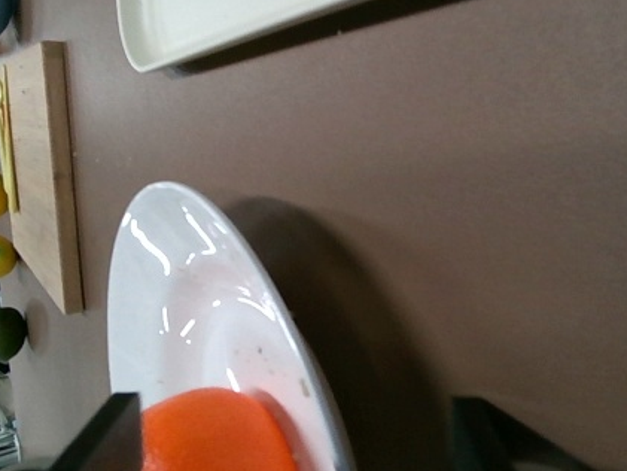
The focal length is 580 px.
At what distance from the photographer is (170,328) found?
27.5 cm

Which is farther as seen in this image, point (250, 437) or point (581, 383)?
point (250, 437)

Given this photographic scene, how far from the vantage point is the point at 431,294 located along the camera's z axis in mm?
150

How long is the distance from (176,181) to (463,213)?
0.188 metres

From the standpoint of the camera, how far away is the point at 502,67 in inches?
4.79

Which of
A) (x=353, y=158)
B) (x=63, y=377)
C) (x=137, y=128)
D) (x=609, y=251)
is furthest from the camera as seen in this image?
(x=63, y=377)

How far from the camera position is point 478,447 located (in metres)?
0.124

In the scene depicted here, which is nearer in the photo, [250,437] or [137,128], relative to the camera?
[250,437]

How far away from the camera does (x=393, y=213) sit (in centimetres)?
15.8

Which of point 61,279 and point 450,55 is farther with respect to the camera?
point 61,279

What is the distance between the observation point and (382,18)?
151 millimetres

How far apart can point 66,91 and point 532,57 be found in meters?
0.449

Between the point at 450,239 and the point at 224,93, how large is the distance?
0.131 metres

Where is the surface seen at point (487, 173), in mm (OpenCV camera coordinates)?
(40, -14, 129)

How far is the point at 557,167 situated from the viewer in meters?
0.114

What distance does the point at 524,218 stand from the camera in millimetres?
122

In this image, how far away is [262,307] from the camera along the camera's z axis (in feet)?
0.686

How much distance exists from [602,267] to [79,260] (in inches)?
18.71

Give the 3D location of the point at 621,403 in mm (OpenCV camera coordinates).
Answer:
(60, 32, 110)

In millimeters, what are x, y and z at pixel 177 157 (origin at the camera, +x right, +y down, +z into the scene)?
(-67, -39, 287)

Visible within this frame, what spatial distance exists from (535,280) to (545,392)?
0.024 m

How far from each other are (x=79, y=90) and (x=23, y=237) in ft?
1.035

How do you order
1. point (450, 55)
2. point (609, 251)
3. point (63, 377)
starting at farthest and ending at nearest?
point (63, 377), point (450, 55), point (609, 251)
